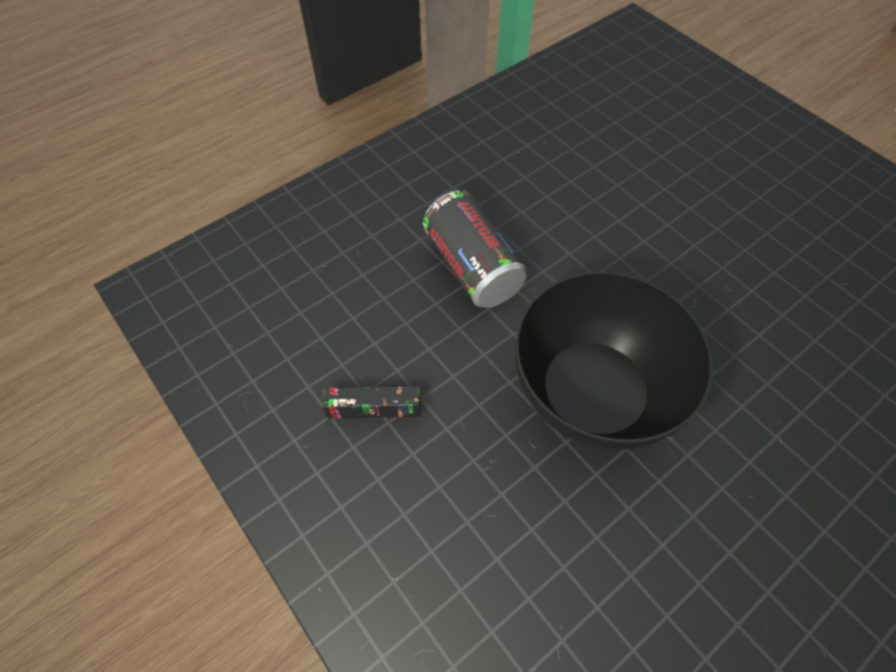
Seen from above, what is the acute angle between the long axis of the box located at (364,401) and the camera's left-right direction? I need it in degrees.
about 1°

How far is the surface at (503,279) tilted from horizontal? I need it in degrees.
about 89°

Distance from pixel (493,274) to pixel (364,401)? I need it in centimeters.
about 18 centimetres

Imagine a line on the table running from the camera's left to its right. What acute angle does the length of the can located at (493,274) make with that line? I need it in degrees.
about 62°

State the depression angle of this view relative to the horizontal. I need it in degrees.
about 59°

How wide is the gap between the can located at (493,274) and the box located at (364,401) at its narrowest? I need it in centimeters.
about 11 centimetres

